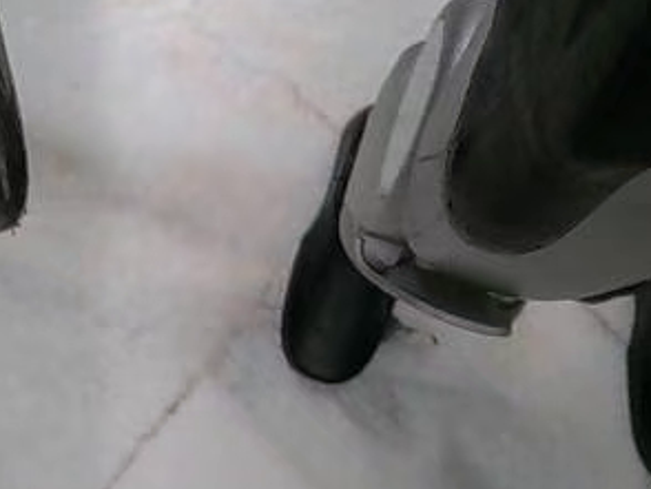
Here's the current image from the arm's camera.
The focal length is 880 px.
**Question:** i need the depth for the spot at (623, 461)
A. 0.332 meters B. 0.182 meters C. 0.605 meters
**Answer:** C.

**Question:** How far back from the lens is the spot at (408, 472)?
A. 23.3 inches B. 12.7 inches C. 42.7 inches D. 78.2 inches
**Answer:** A.

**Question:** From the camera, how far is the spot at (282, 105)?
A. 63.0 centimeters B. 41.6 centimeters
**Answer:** A.

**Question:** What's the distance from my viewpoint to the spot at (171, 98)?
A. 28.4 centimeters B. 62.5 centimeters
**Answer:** B.

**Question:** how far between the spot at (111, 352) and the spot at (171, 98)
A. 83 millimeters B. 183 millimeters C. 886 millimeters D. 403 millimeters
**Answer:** B.

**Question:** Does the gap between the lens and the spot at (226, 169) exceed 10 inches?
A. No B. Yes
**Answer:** B.

